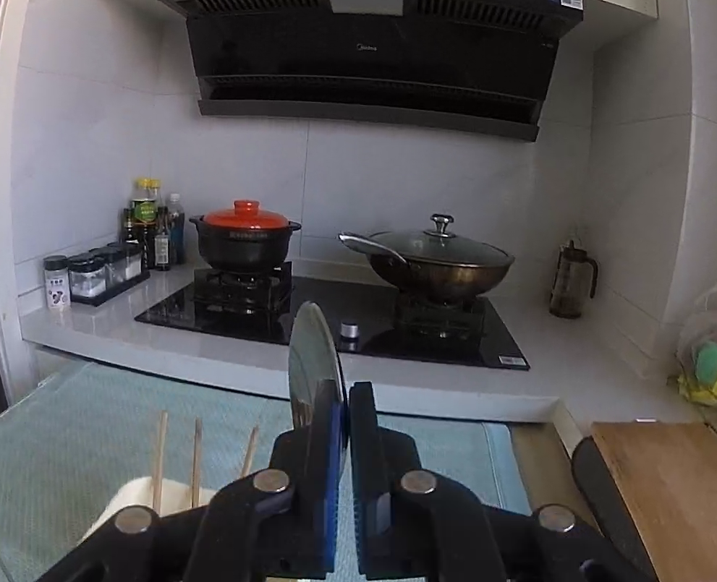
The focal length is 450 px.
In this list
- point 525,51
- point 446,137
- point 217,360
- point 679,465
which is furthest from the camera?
point 446,137

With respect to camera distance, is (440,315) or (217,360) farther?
(440,315)

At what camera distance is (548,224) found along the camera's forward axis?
3.734 feet

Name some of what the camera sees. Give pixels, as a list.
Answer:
- spoon (315, 358)

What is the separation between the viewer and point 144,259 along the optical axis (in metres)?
1.069

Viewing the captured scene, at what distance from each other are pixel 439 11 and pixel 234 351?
31.24 inches

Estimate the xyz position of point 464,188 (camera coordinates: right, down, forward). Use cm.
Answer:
(28.5, -27.2, 114.3)

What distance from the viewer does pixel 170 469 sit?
501 millimetres

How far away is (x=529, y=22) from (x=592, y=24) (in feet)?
0.619

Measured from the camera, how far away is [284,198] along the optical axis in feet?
3.911

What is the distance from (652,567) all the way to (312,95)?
44.31 inches

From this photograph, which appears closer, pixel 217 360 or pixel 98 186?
pixel 217 360

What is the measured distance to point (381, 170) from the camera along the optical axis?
1152mm

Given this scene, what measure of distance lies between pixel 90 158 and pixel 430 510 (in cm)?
111.0

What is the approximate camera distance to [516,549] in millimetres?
67

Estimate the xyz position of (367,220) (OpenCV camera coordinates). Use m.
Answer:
(0.026, -0.189, 1.191)

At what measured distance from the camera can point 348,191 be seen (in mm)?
1175

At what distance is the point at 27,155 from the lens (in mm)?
674
